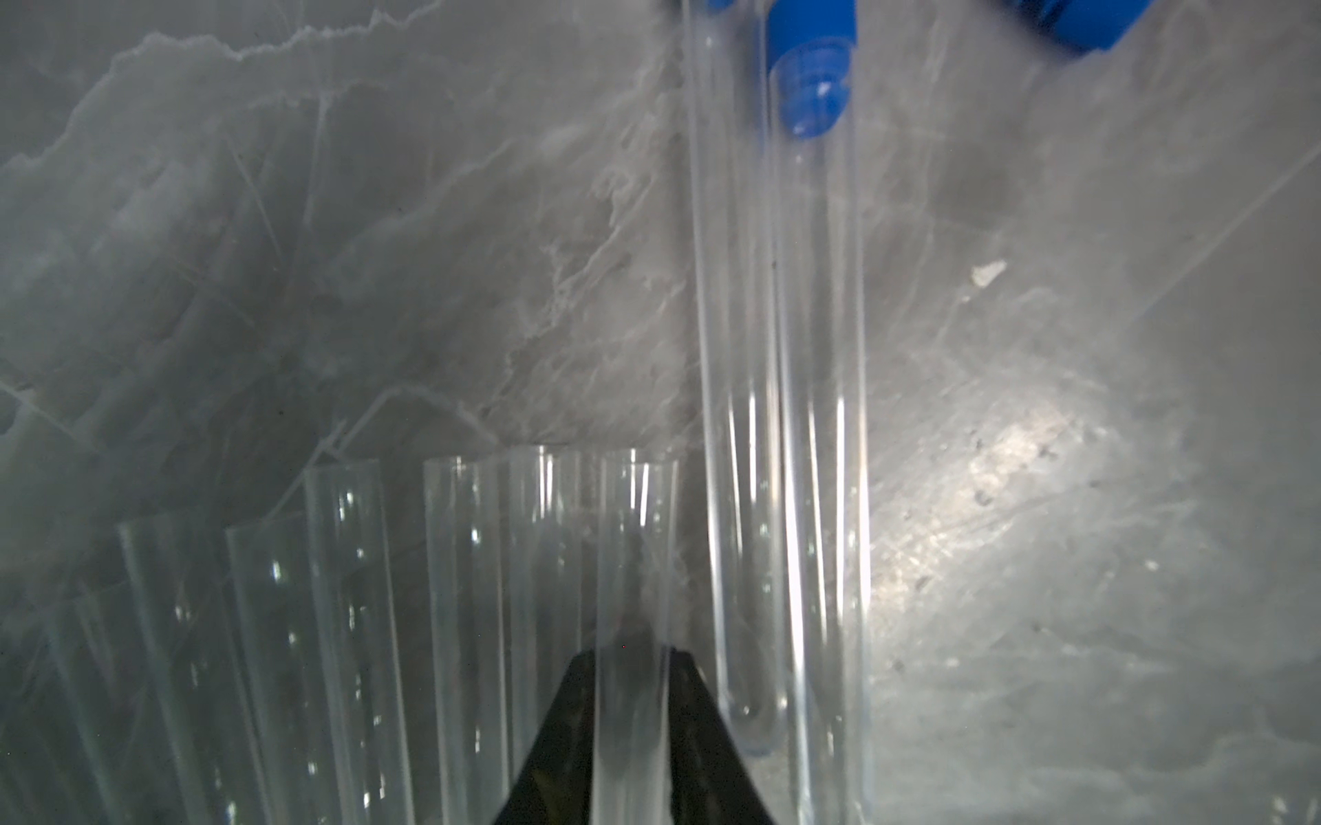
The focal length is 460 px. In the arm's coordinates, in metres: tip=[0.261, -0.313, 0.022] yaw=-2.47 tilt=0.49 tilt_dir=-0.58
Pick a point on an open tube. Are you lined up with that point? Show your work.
Open tube: at (634, 542)
Where the gripper would land: (652, 652)
Error right in the image ≈ -0.004 m
Error up in the image ≈ 0.024 m
Image right, in the arm's axes = (cos(yaw), sin(yaw)) = (cos(-2.47), sin(-2.47)) = (-0.783, -0.622)
Image up, in the arm's axes = (-sin(yaw), cos(yaw)) = (0.622, -0.783)
Move = error right × image right + error up × image up = -0.004 × (-0.783, -0.622) + 0.024 × (0.622, -0.783) = (0.018, -0.016) m
Goal = tip + move = (0.261, -0.313) + (0.018, -0.016) = (0.279, -0.329) m
Distance to move = √(0.018² + (-0.016)²) = 0.024 m
Lined up (within 0.02 m)? 0.024 ≥ 0.02, so no
